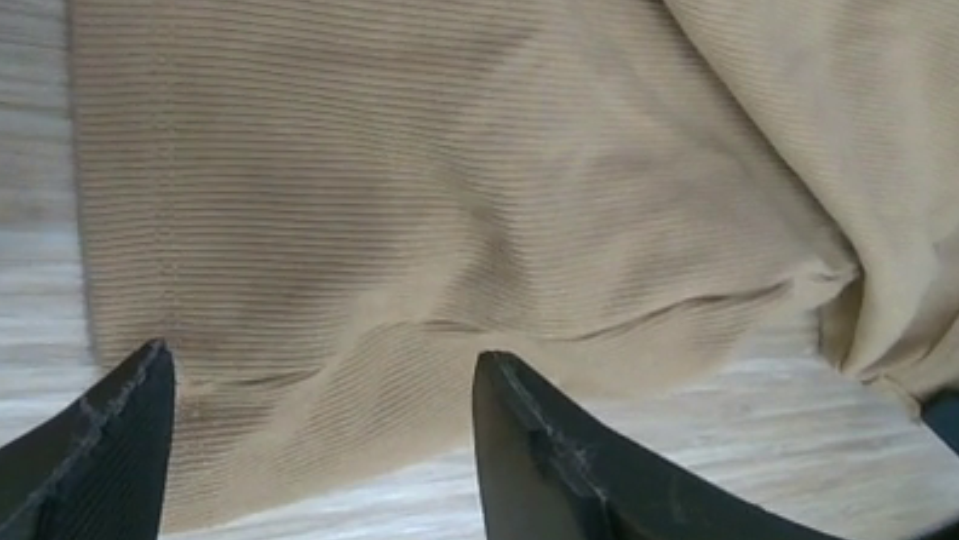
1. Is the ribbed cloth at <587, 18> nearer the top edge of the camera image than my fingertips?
yep
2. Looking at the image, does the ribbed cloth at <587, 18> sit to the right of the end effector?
yep
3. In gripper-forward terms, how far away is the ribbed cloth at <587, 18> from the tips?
8.5 cm
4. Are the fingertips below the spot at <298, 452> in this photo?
nope
